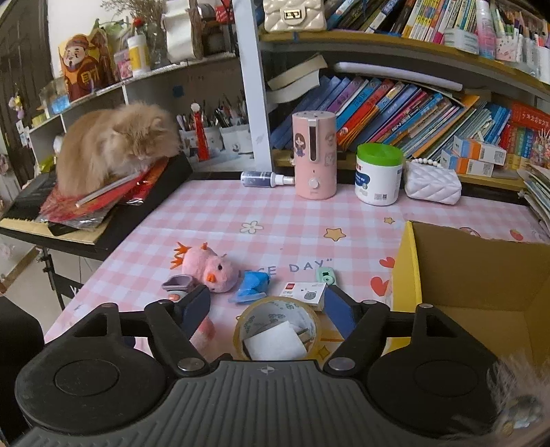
What is the distance between the camera and the surface at (x=138, y=286)? Answer: 352 mm.
Verify: the surface at (x=50, y=260) has smaller depth from the camera than the ginger cat. Answer: Nope.
Where in the image do you see a white purse, and how far from the camera (in millimeters)? Answer: (x=431, y=184), 425 mm
Can you tell how far the surface at (x=356, y=134) is from the camera? Answer: 547 mm.
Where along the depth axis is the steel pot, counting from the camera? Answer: I can't tell, because I don't see any steel pot.
What distance separates the tape roll from the camera? Answer: 247 mm.
